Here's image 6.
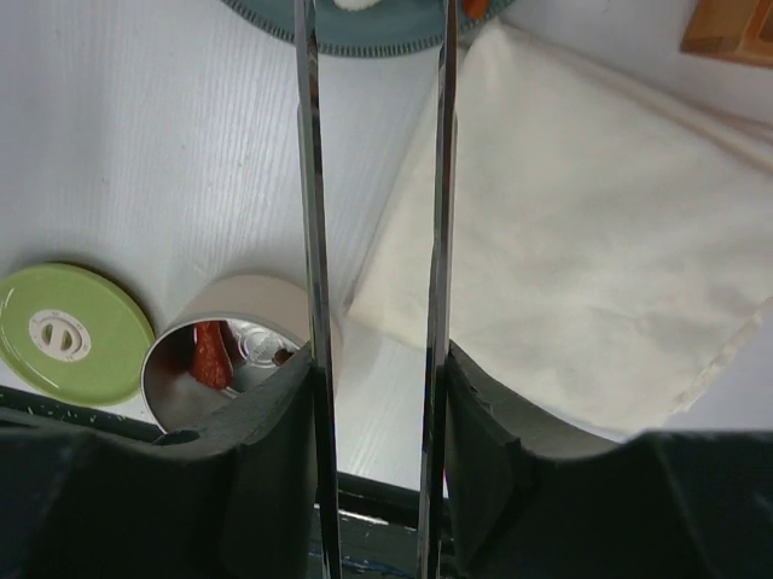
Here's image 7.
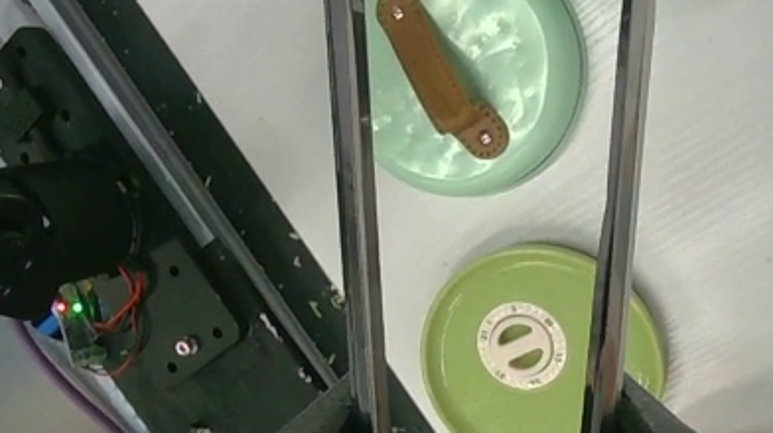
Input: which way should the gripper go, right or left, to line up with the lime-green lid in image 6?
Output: Left
